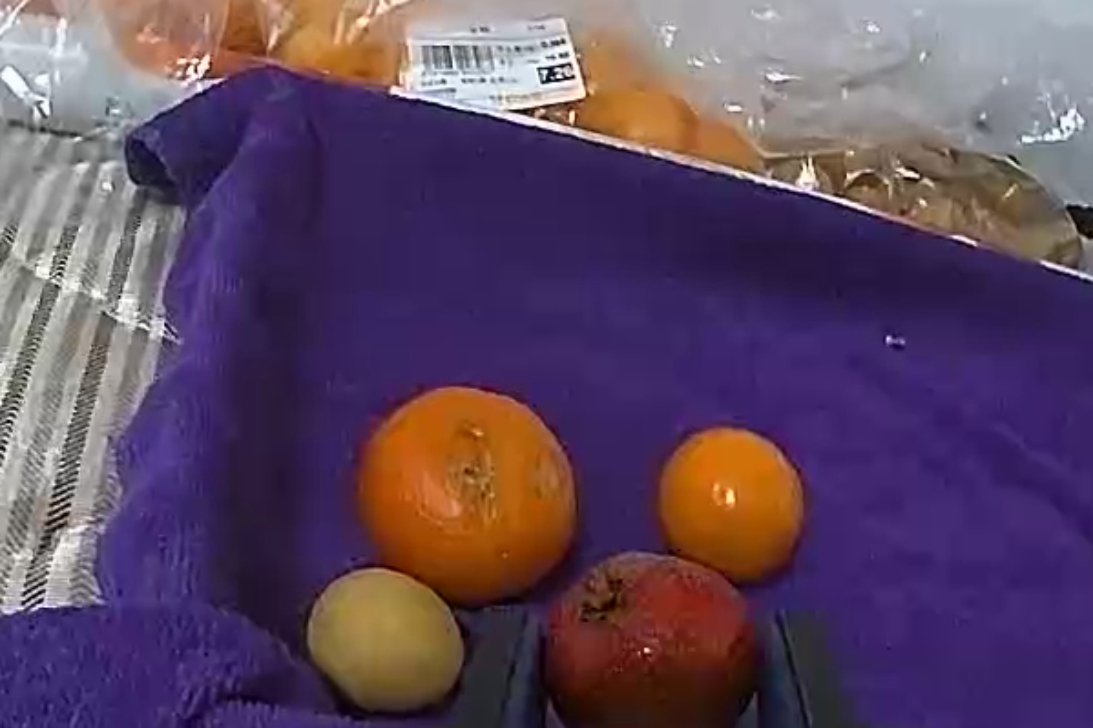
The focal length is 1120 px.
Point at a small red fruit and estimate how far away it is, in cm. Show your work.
Position in the image: (650, 641)
Opposite edges: (544, 659), (756, 659)
Span in pixels = 756 - 544 = 212 px
True span ≈ 2.2 cm
Distance = focal length × true span / span in pixels = 1120 × 2.2 / 212 = 11.6 cm
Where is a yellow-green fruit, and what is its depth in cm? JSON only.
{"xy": [387, 641], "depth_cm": 17.0}
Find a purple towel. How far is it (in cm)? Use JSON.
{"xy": [995, 427], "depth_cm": 33.3}
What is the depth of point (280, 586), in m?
0.18
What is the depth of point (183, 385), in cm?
18.3
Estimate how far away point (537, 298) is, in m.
0.30
